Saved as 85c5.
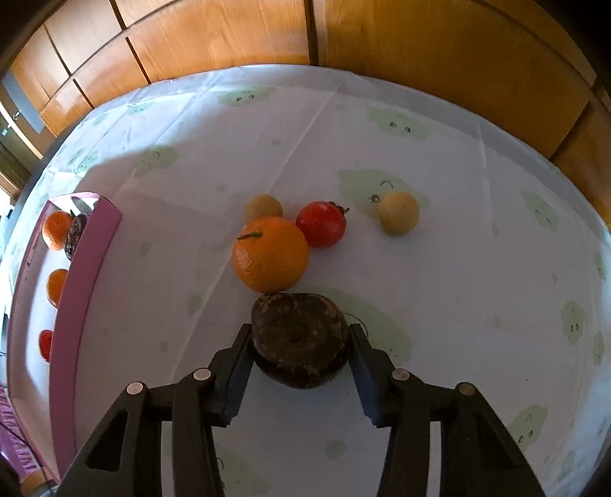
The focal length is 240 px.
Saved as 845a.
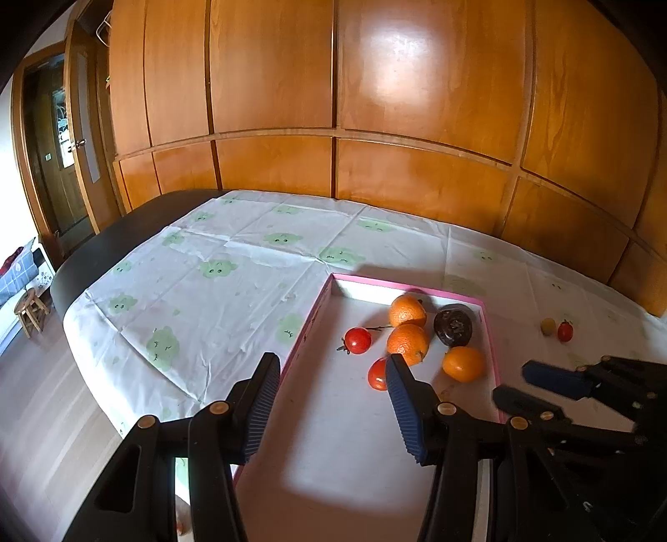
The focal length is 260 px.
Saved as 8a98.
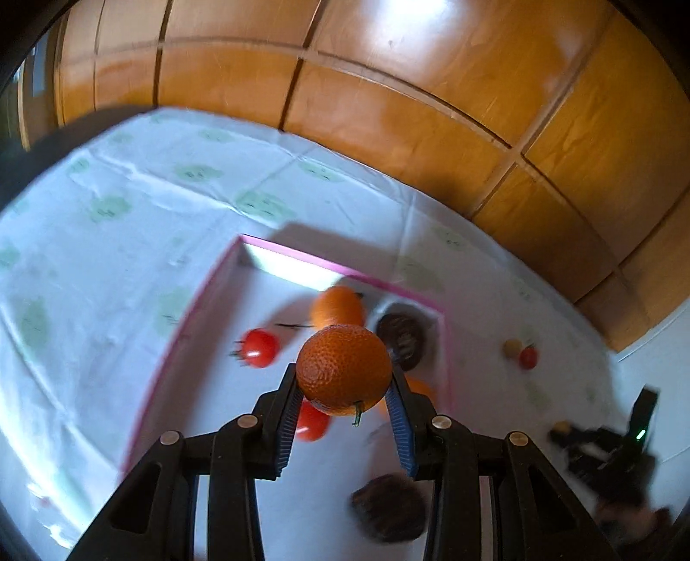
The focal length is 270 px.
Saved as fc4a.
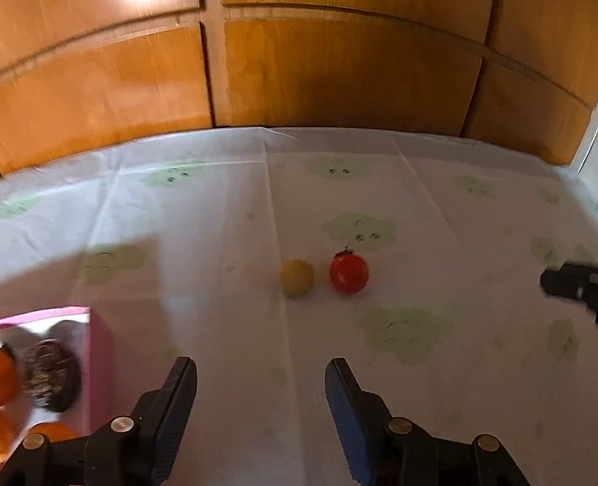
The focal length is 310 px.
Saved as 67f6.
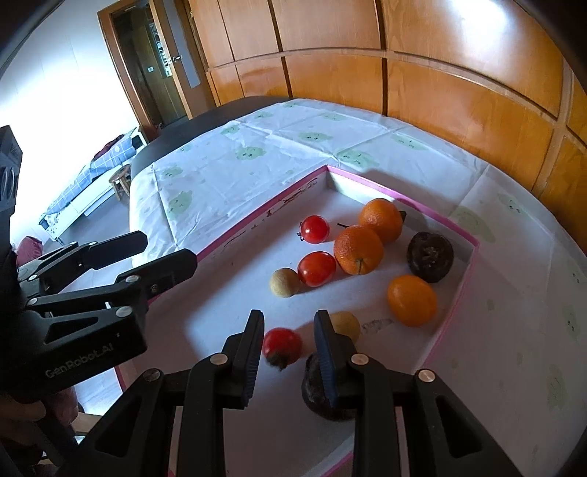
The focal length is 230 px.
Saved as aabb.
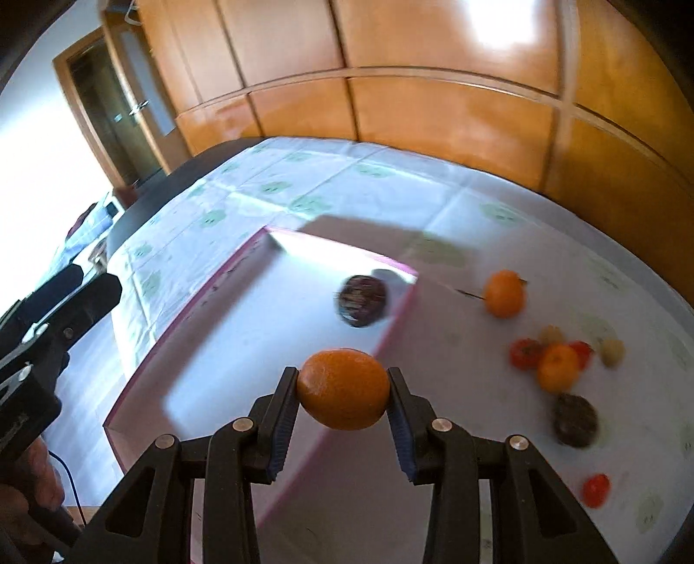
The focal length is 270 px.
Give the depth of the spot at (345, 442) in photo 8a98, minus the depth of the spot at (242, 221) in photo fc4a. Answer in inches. -3.8
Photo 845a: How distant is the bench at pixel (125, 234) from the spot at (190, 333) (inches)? 18.0
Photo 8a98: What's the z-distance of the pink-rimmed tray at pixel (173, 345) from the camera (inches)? 5.1
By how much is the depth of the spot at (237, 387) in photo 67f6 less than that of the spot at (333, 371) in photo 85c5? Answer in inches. 1.0
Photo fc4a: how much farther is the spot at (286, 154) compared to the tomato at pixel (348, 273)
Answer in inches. 5.0
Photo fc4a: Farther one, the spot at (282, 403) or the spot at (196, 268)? spot at (196, 268)
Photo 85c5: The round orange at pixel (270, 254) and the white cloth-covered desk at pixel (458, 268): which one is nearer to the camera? round orange
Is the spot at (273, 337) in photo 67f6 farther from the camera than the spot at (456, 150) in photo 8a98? Nope.
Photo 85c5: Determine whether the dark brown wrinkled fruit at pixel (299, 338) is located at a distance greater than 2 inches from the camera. Yep.
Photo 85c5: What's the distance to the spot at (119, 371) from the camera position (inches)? 4.6
